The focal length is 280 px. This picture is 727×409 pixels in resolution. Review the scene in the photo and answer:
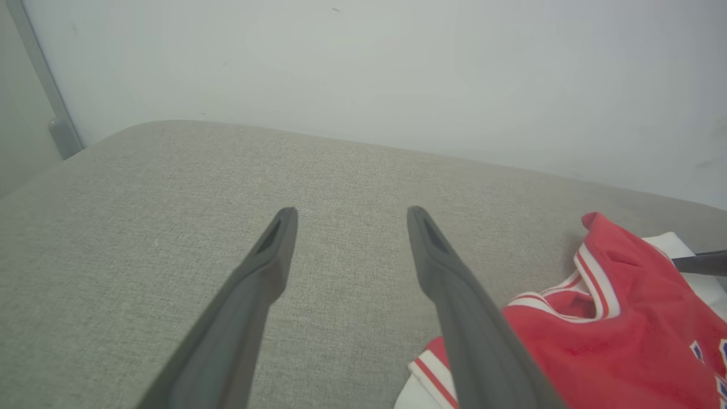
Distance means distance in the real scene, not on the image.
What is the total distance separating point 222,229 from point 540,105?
0.591 metres

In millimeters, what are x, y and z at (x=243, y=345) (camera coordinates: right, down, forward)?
(-26, 33, 60)

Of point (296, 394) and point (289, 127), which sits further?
point (289, 127)

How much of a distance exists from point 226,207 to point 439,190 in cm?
23.2

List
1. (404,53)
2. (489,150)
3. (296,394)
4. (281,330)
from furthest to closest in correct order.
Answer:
1. (489,150)
2. (404,53)
3. (281,330)
4. (296,394)

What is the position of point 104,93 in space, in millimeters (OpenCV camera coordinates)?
(-557, -223, 579)

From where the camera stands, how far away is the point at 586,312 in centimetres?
20.0

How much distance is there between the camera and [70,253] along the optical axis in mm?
203

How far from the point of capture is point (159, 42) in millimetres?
512

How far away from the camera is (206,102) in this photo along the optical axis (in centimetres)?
57.6

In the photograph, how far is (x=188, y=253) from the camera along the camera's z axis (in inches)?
8.48

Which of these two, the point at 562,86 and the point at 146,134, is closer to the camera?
the point at 146,134

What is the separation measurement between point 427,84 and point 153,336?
0.530 metres

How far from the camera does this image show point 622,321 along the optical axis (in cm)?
17.0

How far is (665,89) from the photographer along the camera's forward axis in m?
0.493

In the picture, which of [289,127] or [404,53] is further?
[289,127]

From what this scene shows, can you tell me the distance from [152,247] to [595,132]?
75.1 centimetres

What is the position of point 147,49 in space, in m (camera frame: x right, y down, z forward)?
(-0.414, -0.284, 0.520)

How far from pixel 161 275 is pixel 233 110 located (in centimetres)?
46.8

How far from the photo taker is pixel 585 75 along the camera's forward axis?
49.4 centimetres

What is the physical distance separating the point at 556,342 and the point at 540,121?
513 millimetres

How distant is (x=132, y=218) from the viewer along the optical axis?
237 millimetres

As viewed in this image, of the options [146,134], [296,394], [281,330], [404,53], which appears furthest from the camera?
[404,53]
